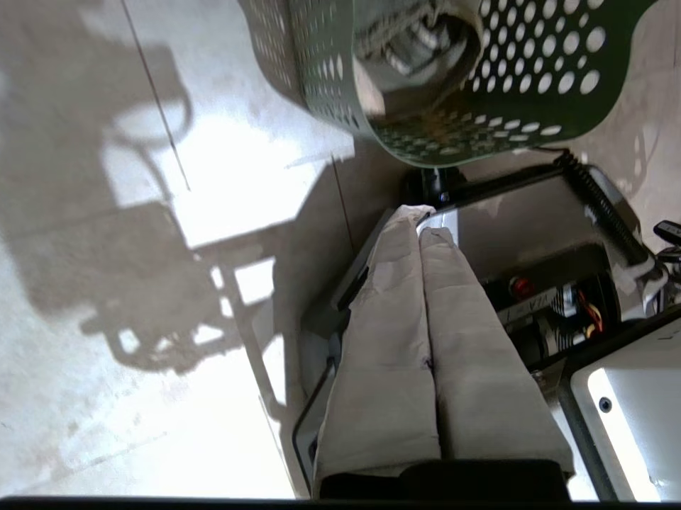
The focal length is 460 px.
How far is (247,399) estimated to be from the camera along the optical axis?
0.756 meters

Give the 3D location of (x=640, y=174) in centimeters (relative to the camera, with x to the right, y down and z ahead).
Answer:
(64.2, -17.3, 93.7)

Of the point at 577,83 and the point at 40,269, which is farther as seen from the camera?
the point at 40,269

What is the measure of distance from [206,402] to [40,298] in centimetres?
27.5

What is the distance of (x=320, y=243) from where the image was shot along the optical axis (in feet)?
2.382

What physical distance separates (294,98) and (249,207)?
0.168 metres

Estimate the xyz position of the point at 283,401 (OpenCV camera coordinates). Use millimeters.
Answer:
(-94, 245, 776)

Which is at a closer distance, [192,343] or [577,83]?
[577,83]

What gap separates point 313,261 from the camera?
0.730 metres

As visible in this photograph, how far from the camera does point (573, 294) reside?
0.573 m

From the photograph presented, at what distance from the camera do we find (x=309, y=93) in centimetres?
60.7

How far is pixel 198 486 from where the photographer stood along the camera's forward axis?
0.759 meters

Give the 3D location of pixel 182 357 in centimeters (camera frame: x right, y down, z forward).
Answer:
(-23.7, 15.5, 71.2)

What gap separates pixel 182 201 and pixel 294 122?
191 mm

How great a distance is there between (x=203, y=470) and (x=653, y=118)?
3.595ft

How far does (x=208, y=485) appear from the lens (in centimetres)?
76.3

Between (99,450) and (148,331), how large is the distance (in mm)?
194

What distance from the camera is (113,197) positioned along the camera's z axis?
63.1 cm

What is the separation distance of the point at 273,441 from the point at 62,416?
0.312 m

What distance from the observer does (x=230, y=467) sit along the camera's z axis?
769 millimetres

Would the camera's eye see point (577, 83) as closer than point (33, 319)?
Yes
